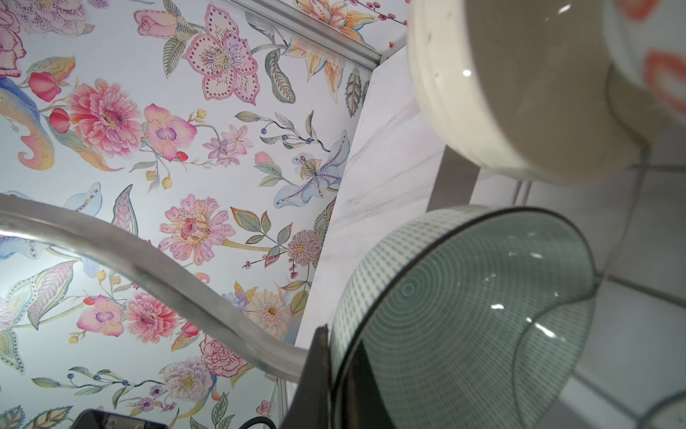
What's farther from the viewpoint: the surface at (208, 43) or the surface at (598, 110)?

surface at (208, 43)

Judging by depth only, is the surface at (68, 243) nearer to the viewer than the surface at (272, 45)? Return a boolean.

true

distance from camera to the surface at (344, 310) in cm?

7.8

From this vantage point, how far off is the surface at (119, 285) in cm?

52.4

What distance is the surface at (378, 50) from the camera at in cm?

53.0

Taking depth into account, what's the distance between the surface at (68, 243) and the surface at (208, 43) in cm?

51.5

